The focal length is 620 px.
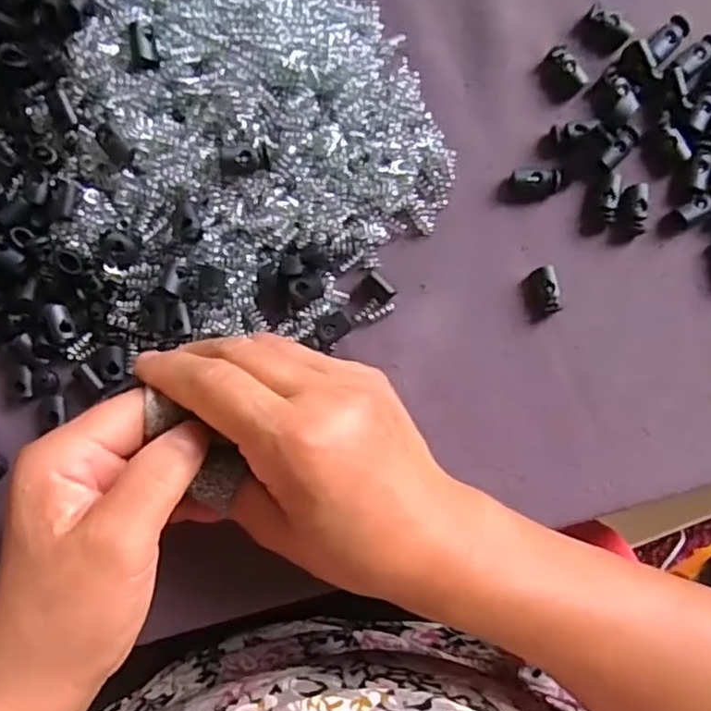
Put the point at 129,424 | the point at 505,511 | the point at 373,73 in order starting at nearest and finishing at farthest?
the point at 129,424, the point at 505,511, the point at 373,73

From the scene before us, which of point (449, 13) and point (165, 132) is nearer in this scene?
point (165, 132)

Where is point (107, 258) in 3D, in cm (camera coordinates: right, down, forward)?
(-10.5, -3.9, 26.9)

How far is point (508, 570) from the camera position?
0.233 m

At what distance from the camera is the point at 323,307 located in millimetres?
282

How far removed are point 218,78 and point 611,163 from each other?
172 mm

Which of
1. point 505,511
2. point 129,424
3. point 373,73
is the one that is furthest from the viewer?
point 373,73

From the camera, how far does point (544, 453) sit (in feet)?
0.936

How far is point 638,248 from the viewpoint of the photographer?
0.297m

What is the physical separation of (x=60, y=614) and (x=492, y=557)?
157mm

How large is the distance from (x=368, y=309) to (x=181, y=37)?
0.129 metres

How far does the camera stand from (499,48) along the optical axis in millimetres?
306

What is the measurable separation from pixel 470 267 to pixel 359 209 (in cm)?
5.6

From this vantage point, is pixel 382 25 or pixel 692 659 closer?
pixel 692 659

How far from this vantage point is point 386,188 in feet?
0.934

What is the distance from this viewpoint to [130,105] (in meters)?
0.265

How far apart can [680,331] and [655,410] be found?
3.7 cm

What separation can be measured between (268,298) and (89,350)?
84 millimetres

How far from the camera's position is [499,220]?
296mm

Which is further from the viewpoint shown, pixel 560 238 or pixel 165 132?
pixel 560 238

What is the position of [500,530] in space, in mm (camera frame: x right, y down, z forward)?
(58, 72, 244)

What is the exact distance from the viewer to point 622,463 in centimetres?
28.6

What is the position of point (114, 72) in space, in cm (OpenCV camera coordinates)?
(-9.6, -10.9, 26.5)
